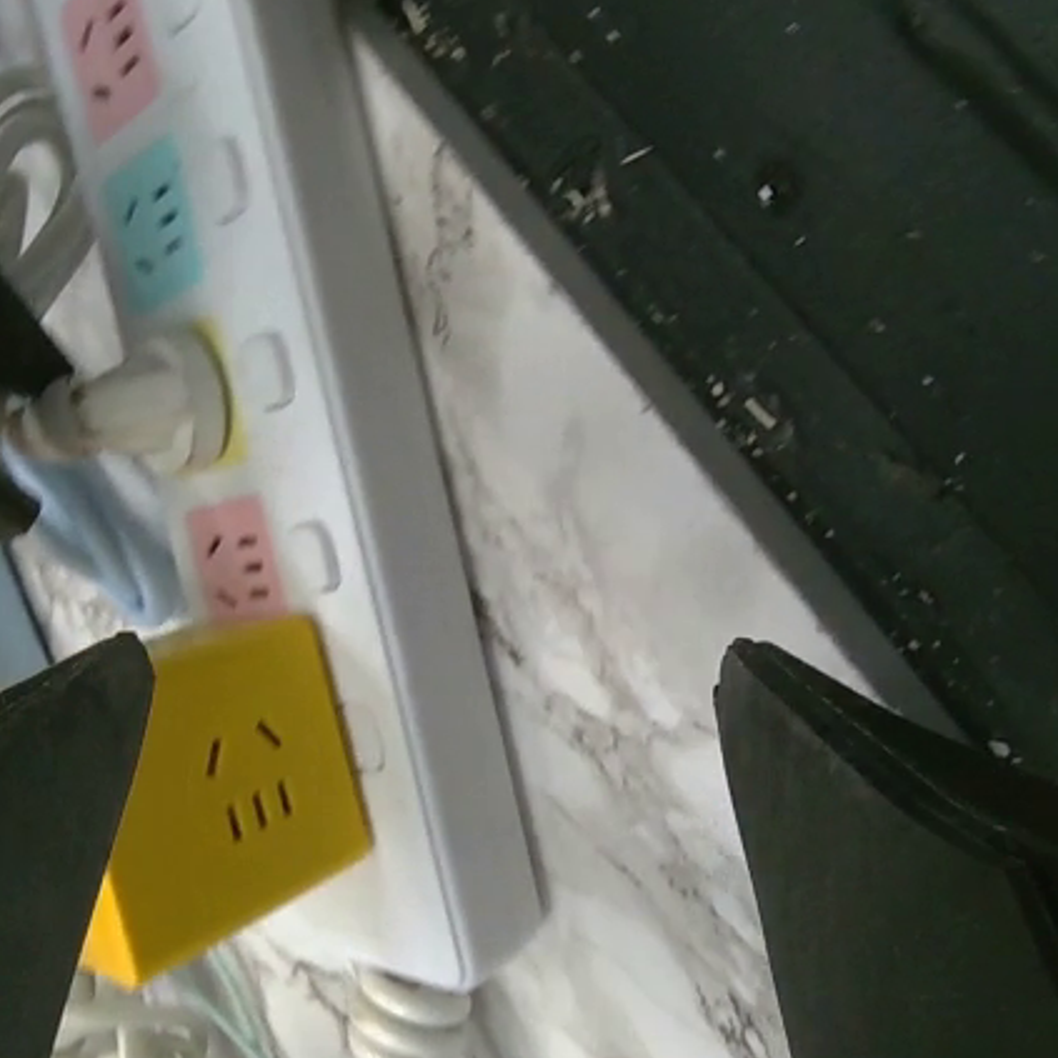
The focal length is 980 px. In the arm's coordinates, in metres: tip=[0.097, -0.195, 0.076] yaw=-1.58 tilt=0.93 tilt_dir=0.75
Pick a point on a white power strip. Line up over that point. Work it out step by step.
White power strip: pixel (203, 73)
Going straight down, the gripper lands at: (667, 581)
Offset right in the image: about -0.096 m
Offset up in the image: about 0.101 m
Image right, in the arm's axes = (cos(yaw), sin(yaw)) = (cos(-1.58), sin(-1.58)) = (-0.009, -1.000)
Image up, in the arm's axes = (-sin(yaw), cos(yaw)) = (1.000, -0.009)
Move = offset right * image right + offset up * image up = -0.096 * (-0.009, -1.000) + 0.101 * (1.000, -0.009) = (0.102, 0.095) m
New position = tip + move = (0.097, -0.195) + (0.102, 0.095) = (0.199, -0.100) m
Distance to move = sqrt(0.102^2 + 0.095^2) = 0.139 m
Already lined up (within 0.02 m)? 0.139 >= 0.02, so no
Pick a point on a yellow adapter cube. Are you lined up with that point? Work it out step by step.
Yellow adapter cube: pixel (241, 816)
Going straight down, the gripper lands at: (667, 581)
Offset right in the image: about -0.059 m
Offset up in the image: about -0.049 m
Image right, in the arm's axes = (cos(yaw), sin(yaw)) = (cos(-1.58), sin(-1.58)) = (-0.009, -1.000)
Image up, in the arm's axes = (-sin(yaw), cos(yaw)) = (1.000, -0.009)
Move = offset right * image right + offset up * image up = -0.059 * (-0.009, -1.000) + (-0.049) * (1.000, -0.009) = (-0.048, 0.059) m
New position = tip + move = (0.097, -0.195) + (-0.048, 0.059) = (0.049, -0.136) m
Distance to move = sqrt((-0.048)^2 + 0.059^2) = 0.076 m
Lined up (within 0.02 m)? 0.076 >= 0.02, so no
